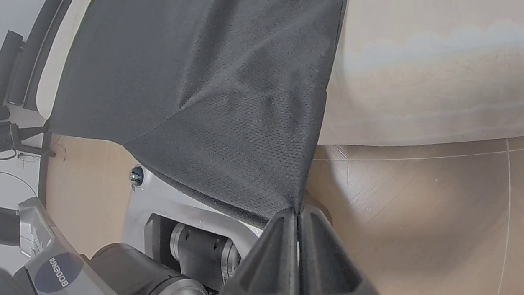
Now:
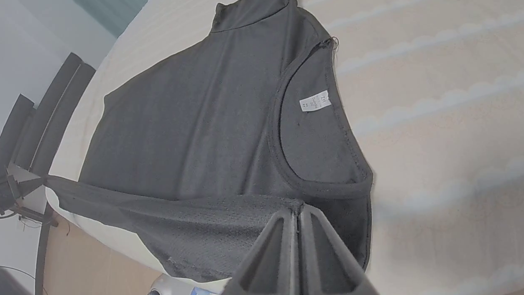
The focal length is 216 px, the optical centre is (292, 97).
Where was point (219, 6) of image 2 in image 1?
out of view
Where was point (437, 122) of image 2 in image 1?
out of view
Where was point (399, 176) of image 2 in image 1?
out of view
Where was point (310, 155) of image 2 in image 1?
out of view
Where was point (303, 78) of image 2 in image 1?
out of view
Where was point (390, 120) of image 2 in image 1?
out of view
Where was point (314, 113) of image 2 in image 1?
out of view
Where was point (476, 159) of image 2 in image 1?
out of view
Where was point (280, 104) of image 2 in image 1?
out of view
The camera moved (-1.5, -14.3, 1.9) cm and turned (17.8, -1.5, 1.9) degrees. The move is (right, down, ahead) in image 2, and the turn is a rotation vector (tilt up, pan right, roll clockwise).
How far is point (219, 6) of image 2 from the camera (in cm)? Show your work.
Same point in image 1: out of view, so can't triangulate
Depth: about 42.6 cm
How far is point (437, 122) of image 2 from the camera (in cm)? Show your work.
Same point in image 1: out of view, so can't triangulate
Depth: about 16.6 cm
